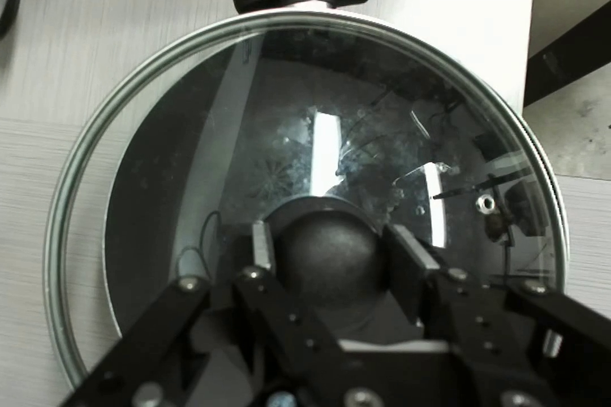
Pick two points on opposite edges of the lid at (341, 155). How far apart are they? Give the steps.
True size ≈ 24.1 cm
Opposite edges: (59, 184), (533, 137)
Apparent size = √((533 - 59)² + (184 - 137)²) = 476 px
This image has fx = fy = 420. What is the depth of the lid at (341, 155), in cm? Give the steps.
Distance = focal length × true size / apparent size = 420 × 24.1 / 476 = 21.3 cm
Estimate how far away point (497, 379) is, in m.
0.08
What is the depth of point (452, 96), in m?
0.22
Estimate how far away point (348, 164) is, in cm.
21.4
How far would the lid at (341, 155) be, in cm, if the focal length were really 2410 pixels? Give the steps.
Distance = focal length × true size / apparent size = 2410 × 24.1 / 476 = 122.0 cm
